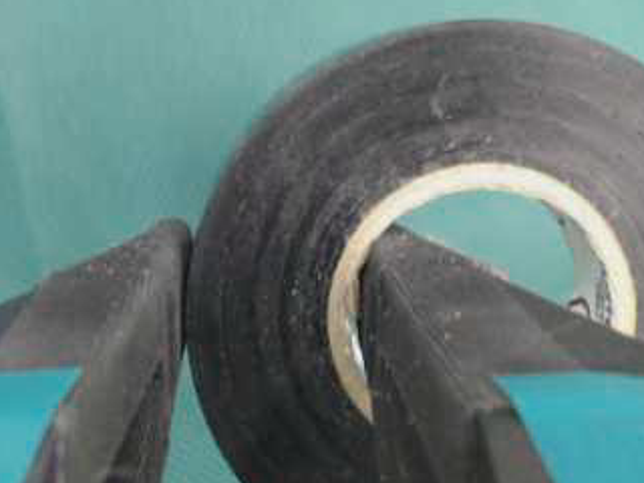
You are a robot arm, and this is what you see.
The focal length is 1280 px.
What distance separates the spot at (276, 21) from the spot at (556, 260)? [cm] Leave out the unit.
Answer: 6.2
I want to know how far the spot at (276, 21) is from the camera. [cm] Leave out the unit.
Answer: 21.6
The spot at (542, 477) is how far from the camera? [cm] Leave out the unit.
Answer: 8.0
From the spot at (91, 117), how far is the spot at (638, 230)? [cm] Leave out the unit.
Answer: 10.7
